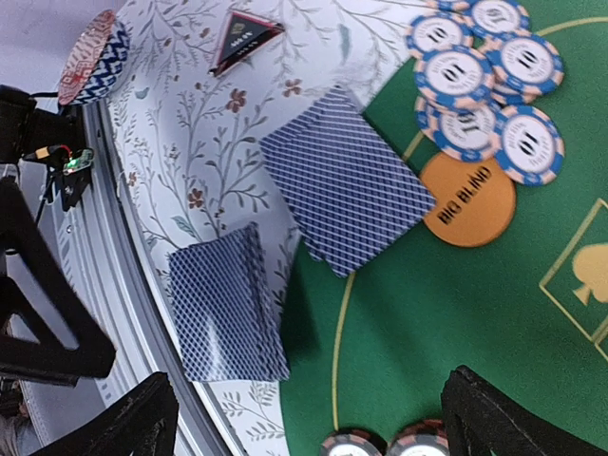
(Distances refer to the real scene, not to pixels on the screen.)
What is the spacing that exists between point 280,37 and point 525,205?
19.4 centimetres

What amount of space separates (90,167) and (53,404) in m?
0.38

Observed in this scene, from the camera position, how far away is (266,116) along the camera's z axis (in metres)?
0.20

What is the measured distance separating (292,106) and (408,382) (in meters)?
0.17

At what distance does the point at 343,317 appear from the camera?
16.6 centimetres

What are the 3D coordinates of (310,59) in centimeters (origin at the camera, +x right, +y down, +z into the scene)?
(0.3, -11.0, 19.5)

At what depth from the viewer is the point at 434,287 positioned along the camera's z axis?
14.7 centimetres

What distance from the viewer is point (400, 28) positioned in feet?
0.56

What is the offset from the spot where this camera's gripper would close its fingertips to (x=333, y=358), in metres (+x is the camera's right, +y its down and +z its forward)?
(0.014, 0.020, 0.073)

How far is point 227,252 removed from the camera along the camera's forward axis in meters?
0.18

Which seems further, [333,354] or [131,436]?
[333,354]

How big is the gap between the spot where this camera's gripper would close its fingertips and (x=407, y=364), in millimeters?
77

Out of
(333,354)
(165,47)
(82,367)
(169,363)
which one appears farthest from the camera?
(165,47)

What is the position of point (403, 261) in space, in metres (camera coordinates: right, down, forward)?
(0.049, 0.018, 0.156)

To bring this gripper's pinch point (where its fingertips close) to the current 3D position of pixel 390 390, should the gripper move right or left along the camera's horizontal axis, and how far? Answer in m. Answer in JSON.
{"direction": "right", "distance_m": 0.043}

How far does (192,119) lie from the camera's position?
238 millimetres

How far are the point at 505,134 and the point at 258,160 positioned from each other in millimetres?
145

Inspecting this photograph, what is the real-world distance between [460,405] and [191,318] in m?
0.16

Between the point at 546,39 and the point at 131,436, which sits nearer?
the point at 131,436

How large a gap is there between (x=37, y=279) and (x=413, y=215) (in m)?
0.17

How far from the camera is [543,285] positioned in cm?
12.3

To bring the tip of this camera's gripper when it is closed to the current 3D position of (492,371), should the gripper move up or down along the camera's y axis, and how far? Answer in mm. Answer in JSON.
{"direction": "down", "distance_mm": 19}

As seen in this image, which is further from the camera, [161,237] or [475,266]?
[161,237]

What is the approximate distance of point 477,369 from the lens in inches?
5.22

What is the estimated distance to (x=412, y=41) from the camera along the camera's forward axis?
159 millimetres

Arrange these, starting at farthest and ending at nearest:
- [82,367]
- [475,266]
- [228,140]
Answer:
1. [228,140]
2. [475,266]
3. [82,367]

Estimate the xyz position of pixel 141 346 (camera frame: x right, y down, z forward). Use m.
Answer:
(-0.142, 0.104, 0.243)
